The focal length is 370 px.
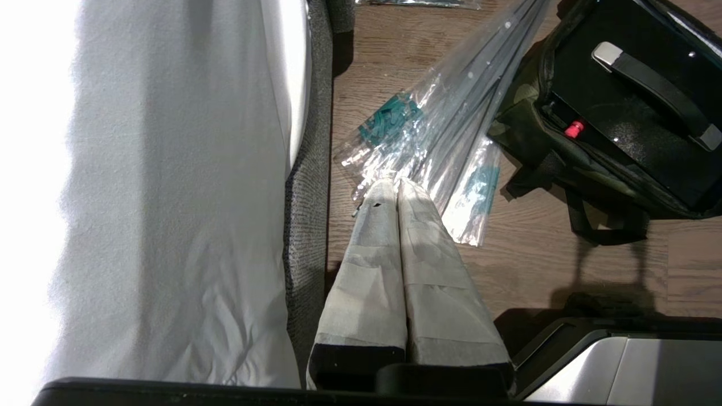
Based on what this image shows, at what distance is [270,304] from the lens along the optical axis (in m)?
0.246

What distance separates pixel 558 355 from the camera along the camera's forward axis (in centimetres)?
39.3

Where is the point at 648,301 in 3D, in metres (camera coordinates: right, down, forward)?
(0.492, 0.169, 0.629)

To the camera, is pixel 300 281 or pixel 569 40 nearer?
pixel 300 281

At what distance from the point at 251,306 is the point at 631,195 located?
1.682 feet

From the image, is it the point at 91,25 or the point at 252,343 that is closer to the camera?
the point at 91,25

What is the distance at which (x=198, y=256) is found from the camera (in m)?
0.154

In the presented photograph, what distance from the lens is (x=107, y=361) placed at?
106 mm

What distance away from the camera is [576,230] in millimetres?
636

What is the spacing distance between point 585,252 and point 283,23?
2.035ft

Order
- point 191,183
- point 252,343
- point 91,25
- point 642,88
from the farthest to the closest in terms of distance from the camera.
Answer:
point 642,88
point 252,343
point 191,183
point 91,25

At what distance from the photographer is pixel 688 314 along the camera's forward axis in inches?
24.62

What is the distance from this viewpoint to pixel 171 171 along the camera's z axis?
13.4 centimetres

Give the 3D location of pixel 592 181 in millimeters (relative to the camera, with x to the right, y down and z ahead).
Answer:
(331, -30, 531)

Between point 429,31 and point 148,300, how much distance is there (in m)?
0.677

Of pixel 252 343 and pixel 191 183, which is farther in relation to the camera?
pixel 252 343

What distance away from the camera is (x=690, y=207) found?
48.7 centimetres

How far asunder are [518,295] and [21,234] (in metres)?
0.668

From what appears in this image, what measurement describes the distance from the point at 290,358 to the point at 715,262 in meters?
0.740

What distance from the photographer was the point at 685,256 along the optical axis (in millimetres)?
632

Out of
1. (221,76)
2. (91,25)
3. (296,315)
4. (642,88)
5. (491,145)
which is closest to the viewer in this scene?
(91,25)

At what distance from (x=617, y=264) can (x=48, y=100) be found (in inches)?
29.99

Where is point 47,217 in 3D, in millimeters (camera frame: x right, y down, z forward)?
(-82, 4, 95)
